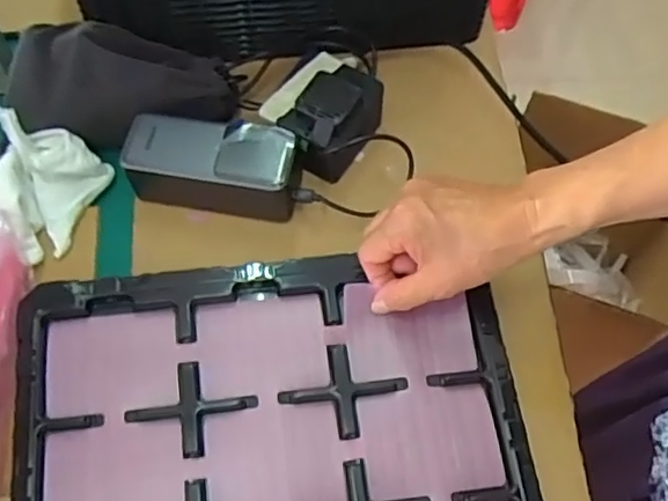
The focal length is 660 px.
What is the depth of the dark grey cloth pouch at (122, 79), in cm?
53.4
